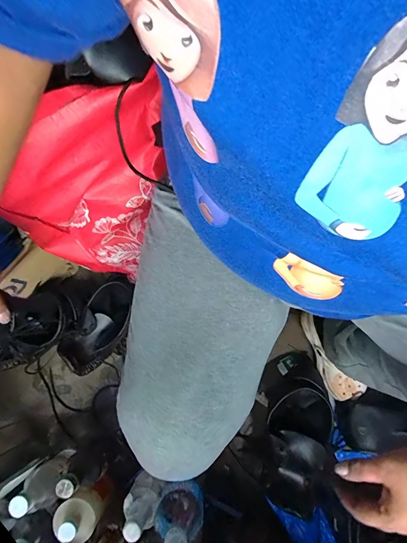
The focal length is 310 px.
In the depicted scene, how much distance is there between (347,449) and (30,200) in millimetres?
760

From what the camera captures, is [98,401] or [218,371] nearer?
[218,371]

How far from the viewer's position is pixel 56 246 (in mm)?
579

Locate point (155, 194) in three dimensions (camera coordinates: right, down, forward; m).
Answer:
(-0.055, -0.088, 0.361)

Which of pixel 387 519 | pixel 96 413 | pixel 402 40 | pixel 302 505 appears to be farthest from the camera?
pixel 96 413

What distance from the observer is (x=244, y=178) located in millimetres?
157

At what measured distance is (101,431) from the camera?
27.23 inches

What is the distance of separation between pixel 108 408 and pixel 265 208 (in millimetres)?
676

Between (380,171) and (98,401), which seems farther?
(98,401)

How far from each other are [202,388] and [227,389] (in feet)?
0.093

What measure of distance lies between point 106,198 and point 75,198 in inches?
2.15

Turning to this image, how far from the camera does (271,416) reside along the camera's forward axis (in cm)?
61.7

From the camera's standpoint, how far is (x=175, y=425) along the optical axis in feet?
0.970

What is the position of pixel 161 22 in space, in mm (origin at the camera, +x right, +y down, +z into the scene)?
(-15, -89, 114)

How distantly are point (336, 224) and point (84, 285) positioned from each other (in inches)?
27.21

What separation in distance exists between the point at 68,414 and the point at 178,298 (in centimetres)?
57.3

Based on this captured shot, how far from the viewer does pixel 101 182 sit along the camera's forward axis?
0.478 meters

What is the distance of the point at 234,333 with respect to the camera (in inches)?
12.65

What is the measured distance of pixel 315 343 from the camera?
657 mm

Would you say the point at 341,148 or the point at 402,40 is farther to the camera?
the point at 341,148

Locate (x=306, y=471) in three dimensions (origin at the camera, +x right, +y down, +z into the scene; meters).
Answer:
(0.190, 0.370, 0.572)

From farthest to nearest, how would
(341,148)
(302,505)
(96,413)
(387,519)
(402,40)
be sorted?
(96,413), (302,505), (387,519), (341,148), (402,40)

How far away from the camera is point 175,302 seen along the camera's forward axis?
31.8cm
